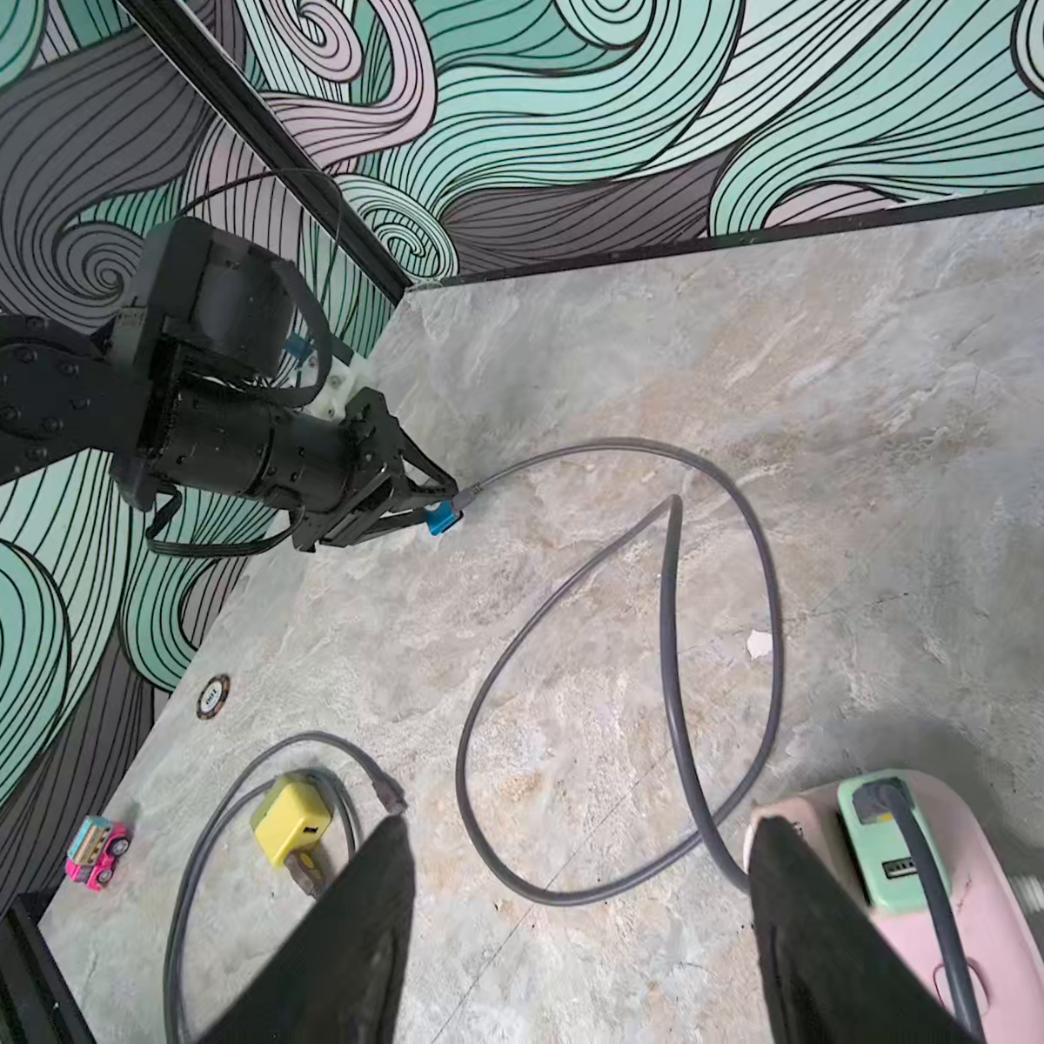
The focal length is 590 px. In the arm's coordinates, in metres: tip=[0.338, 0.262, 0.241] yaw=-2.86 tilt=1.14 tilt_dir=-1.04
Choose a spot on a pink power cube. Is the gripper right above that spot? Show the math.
Pink power cube: pixel (996, 886)
Where the gripper would land: (814, 923)
Error right in the picture ≈ 0.071 m
Error up in the picture ≈ 0.010 m
Picture right, in the arm's axes = (cos(yaw), sin(yaw)) = (cos(-2.86), sin(-2.86)) = (-0.961, -0.278)
Picture up, in the arm's axes = (-sin(yaw), cos(yaw)) = (0.278, -0.961)
Move = error right · picture right + error up · picture up = 0.071 · (-0.961, -0.278) + 0.010 · (0.278, -0.961) = (-0.065, -0.029) m
New position = tip + move = (0.338, 0.262) + (-0.065, -0.029) = (0.273, 0.233) m
Distance to move = √((-0.065)² + (-0.029)²) = 0.071 m
Lined up (within 0.02 m)? 0.071 ≥ 0.02, so no
